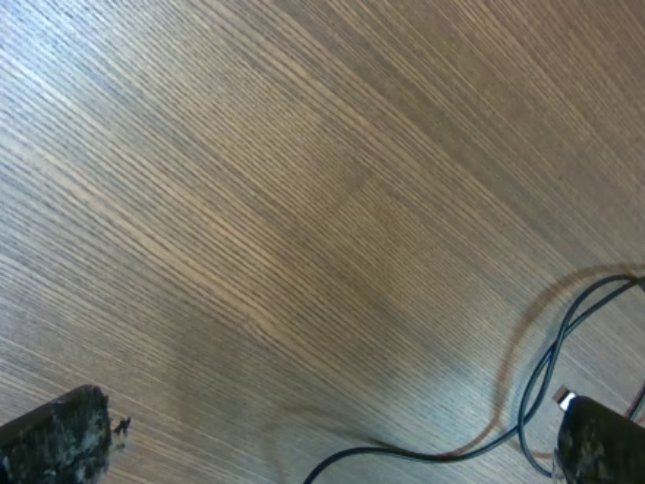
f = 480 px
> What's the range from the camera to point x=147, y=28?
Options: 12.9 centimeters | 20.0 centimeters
20.0 centimeters
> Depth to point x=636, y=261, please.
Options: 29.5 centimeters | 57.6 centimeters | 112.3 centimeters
29.5 centimeters
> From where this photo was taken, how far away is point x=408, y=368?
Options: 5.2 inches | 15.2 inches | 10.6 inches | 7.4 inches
10.6 inches
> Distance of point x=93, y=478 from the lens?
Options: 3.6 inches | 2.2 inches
3.6 inches
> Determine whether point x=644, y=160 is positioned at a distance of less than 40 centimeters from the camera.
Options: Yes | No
Yes
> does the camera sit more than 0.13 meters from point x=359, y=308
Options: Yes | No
Yes
